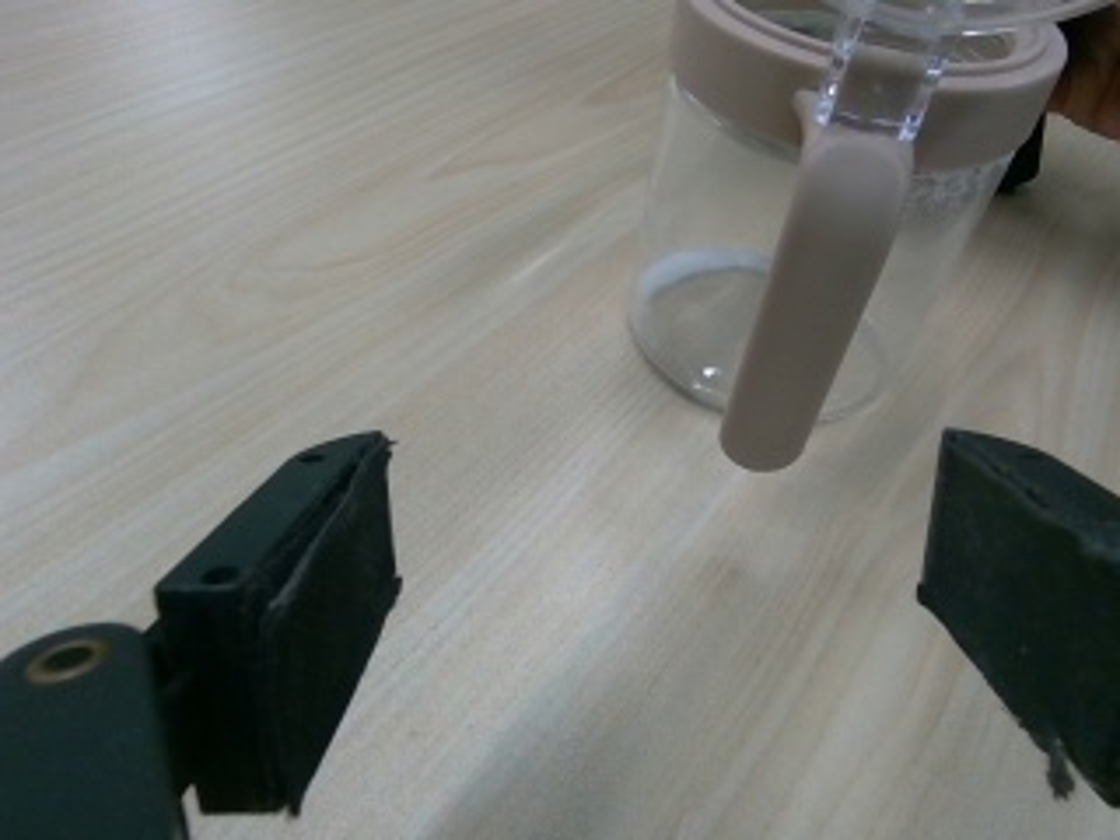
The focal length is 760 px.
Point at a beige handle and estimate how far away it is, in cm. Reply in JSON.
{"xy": [852, 183], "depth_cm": 12.1}
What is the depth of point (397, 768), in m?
0.14
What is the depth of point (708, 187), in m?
0.17
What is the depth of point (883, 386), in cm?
20.8
